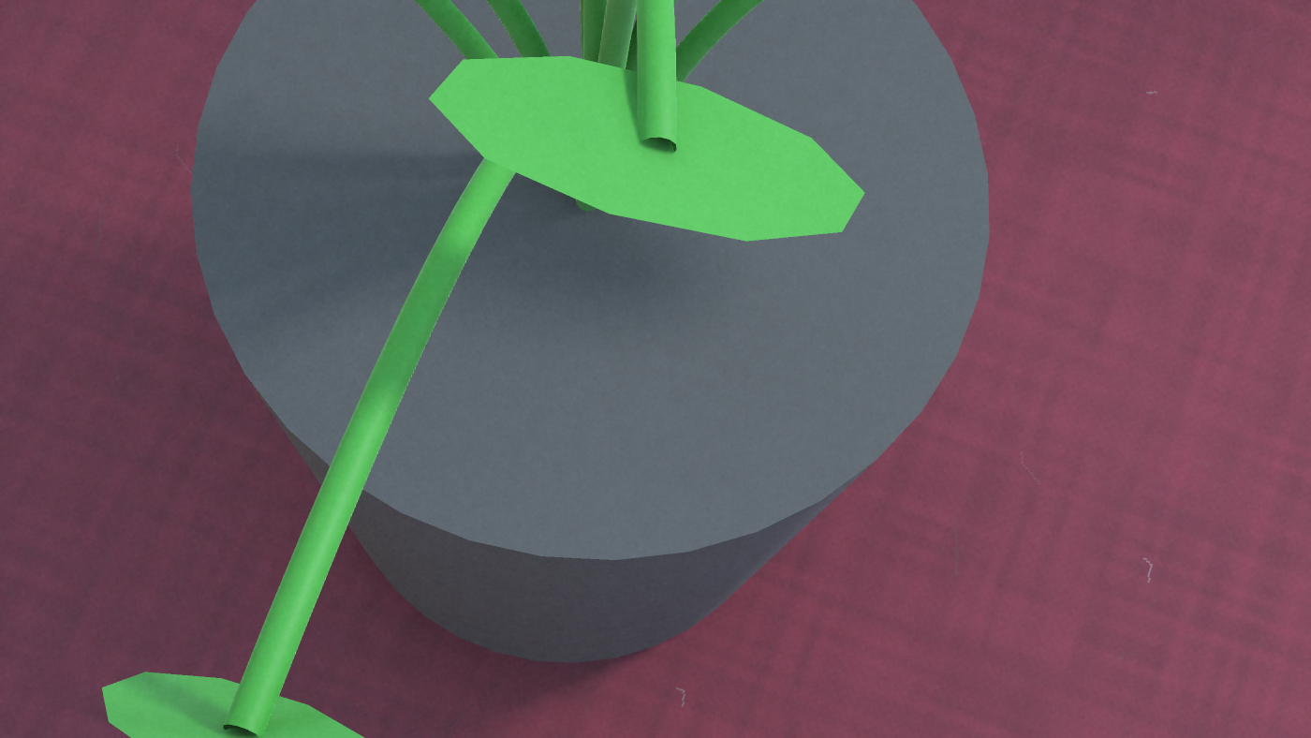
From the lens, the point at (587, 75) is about 266 mm away.
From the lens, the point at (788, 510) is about 401 mm away.
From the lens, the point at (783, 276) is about 417 mm away.
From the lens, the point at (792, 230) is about 267 mm away.
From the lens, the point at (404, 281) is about 412 mm away.
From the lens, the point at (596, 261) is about 415 mm away.
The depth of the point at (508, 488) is 399 mm.
